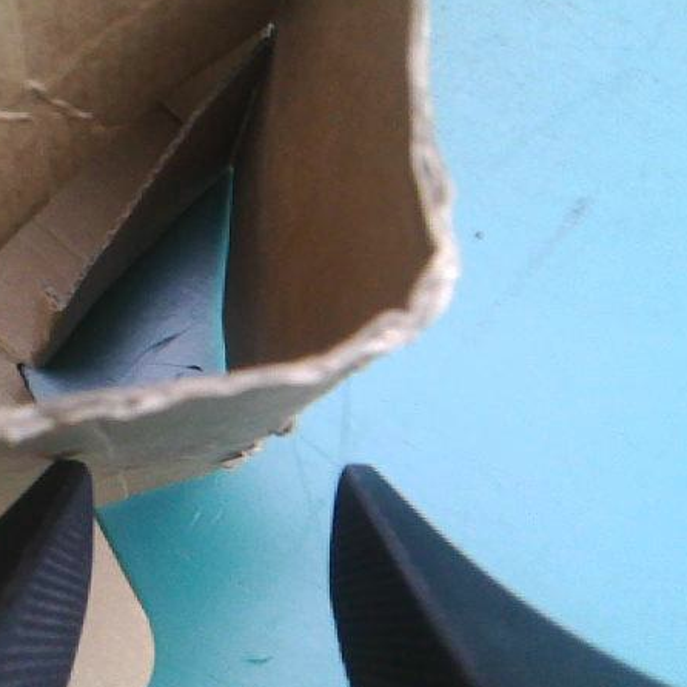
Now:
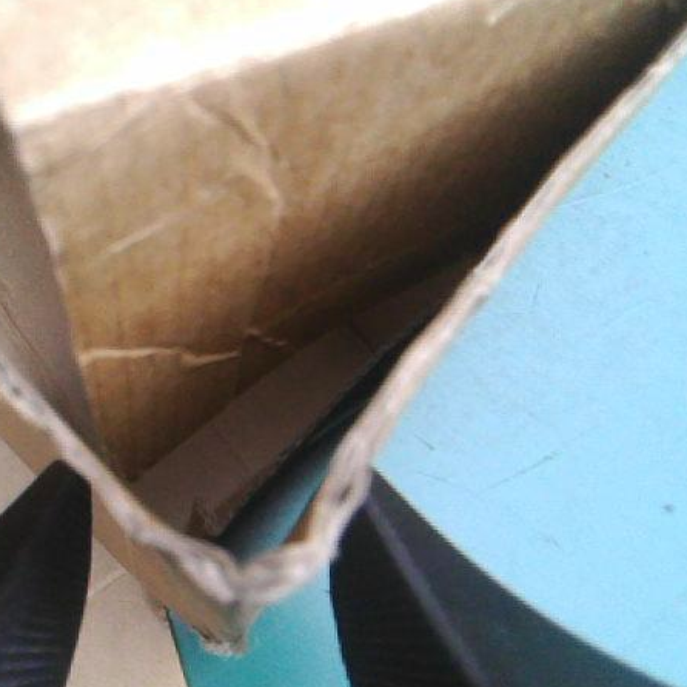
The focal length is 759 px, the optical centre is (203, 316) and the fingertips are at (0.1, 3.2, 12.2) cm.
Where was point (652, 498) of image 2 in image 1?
[465, 231]
